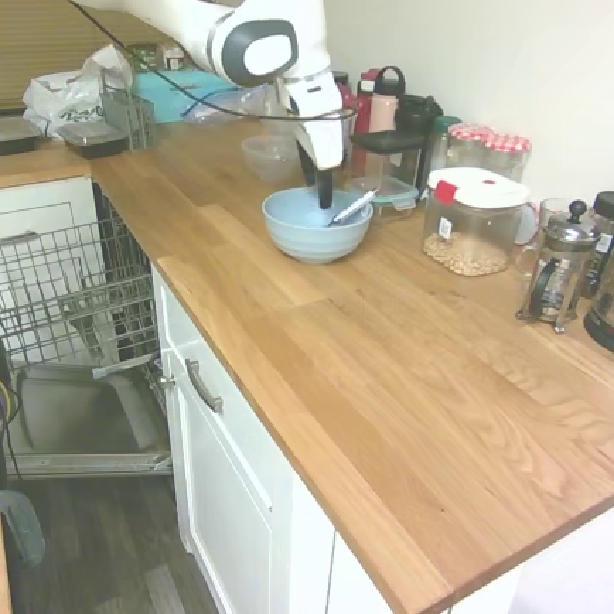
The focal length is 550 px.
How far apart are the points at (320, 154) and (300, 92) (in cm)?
9.2
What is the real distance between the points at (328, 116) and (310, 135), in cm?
3.7
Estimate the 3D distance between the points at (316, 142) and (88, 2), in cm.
33.9
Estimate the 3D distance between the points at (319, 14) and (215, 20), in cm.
14.0
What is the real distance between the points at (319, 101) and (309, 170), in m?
0.204
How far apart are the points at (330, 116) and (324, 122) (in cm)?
1.2
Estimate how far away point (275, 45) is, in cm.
71.9
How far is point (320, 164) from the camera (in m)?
0.800
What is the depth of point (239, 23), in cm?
70.5
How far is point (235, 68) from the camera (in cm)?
72.1
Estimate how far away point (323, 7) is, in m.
0.749
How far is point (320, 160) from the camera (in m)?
0.796
